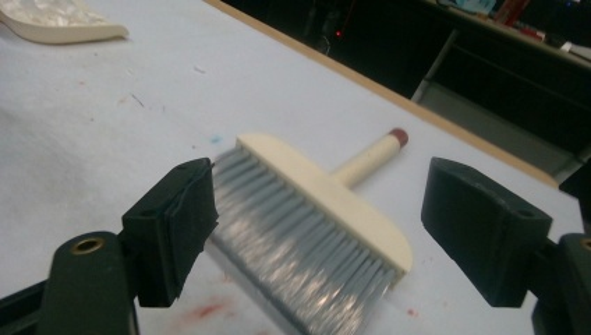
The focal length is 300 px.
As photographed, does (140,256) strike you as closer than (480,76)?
Yes

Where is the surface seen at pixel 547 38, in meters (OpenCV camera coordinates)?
(0.858, -0.439, 1.025)

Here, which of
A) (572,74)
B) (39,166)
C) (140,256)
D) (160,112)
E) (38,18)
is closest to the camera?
(140,256)

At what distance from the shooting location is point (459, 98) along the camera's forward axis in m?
1.521

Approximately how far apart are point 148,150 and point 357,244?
0.174 metres

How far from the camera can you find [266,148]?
245 millimetres

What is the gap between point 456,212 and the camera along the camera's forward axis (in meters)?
0.085

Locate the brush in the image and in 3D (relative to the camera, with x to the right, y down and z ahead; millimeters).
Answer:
(314, 210), at (14, 31, 217)

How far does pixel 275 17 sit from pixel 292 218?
147.2cm

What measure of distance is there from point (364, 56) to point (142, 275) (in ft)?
6.496

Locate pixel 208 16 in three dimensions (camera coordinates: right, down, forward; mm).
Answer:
(-147, -257, 512)

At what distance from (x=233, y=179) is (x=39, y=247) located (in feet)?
0.377

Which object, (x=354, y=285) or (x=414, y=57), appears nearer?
(x=354, y=285)

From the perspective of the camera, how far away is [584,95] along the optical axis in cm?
123.9

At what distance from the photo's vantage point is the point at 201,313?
16.0 centimetres

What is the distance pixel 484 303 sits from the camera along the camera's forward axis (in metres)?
0.218

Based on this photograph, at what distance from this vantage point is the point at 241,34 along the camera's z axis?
1.602ft

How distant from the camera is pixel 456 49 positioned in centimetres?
143.9
